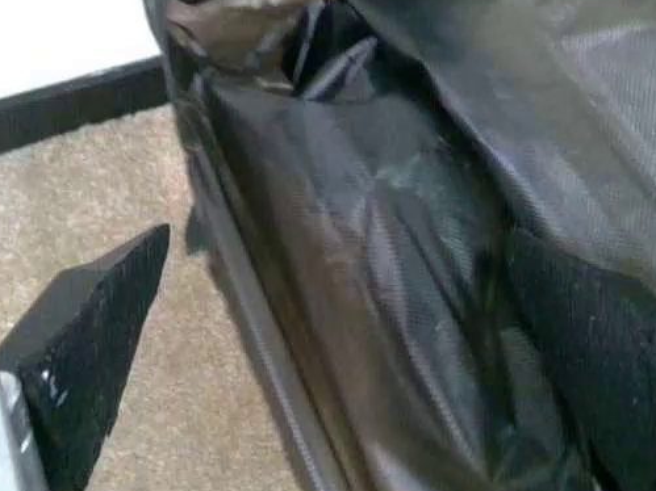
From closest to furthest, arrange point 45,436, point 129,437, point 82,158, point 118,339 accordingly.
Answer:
point 45,436
point 118,339
point 129,437
point 82,158

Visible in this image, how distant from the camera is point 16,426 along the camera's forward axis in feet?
0.206

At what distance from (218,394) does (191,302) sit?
74mm

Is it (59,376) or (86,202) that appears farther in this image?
(86,202)

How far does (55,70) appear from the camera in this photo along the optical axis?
1.324 ft

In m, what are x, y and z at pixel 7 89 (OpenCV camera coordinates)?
(-0.314, -0.114, 0.393)

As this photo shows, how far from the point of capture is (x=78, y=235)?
1.354 ft

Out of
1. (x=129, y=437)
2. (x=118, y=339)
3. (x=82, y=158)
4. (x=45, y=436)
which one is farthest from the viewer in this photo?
(x=82, y=158)

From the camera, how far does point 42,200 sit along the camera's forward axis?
16.45 inches

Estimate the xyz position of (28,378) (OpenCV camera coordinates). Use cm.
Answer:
(-4.9, 1.6, 6.6)

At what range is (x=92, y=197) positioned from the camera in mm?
430

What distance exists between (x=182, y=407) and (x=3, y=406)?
334 mm

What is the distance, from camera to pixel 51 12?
1.198ft

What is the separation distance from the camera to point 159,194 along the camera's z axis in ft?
1.461

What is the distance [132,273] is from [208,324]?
32.0cm

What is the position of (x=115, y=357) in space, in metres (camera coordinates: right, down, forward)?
(-0.046, 0.018, 0.090)

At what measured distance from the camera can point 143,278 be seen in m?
0.105

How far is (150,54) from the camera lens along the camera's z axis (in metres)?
0.443

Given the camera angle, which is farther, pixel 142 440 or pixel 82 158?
pixel 82 158

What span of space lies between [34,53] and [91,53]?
49 mm

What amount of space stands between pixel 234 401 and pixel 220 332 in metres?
0.052

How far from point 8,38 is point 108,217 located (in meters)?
0.148

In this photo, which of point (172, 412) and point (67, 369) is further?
point (172, 412)
